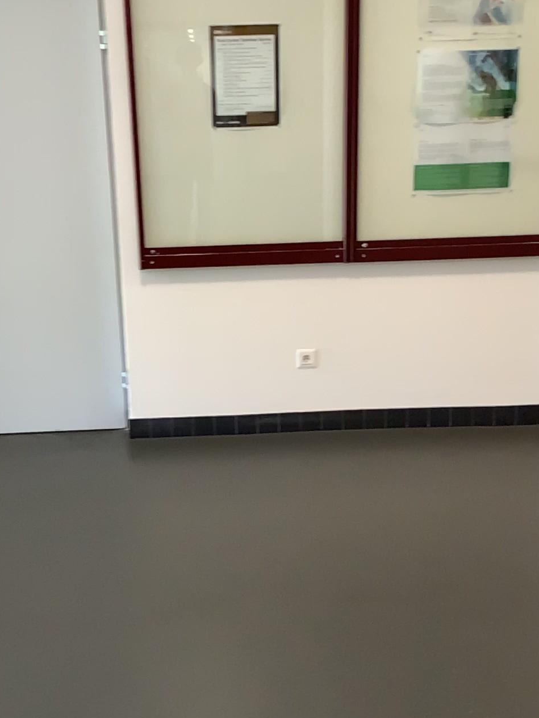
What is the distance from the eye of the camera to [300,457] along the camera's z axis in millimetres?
3889

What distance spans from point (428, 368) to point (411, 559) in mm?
1266

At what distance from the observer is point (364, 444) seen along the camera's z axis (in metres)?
4.01

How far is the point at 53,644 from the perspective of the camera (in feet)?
8.61

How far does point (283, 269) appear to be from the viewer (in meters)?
3.95

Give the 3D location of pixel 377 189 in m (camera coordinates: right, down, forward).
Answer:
(0.46, -0.73, 3.86)

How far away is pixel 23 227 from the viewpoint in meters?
3.92

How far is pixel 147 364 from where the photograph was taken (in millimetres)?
4033

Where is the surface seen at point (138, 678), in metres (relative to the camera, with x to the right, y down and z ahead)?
(-0.35, 0.86, 2.47)

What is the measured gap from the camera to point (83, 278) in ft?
13.1

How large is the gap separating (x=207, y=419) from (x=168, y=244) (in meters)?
0.84

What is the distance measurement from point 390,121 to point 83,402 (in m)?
1.87

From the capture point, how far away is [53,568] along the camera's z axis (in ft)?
9.95

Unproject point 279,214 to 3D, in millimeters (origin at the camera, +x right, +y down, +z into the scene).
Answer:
(43, -620, 3860)

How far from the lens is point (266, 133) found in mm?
3745

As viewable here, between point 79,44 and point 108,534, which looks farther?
point 79,44

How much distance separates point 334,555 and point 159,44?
2.12m

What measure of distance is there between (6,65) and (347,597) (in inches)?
99.9

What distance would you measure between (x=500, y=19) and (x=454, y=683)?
259cm
